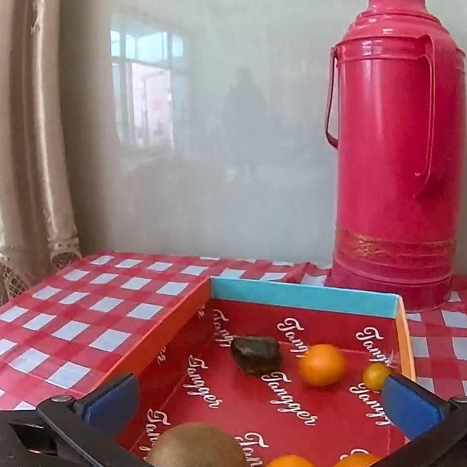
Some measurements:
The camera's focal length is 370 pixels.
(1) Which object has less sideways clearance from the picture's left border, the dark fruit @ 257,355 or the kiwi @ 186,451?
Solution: the kiwi
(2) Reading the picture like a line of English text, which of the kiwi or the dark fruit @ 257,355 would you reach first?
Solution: the kiwi
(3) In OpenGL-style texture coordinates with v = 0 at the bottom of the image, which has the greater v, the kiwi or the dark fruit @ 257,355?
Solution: the dark fruit
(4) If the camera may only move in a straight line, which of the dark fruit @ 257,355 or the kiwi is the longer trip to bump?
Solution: the dark fruit
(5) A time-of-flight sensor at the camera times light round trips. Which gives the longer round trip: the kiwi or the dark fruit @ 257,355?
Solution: the dark fruit
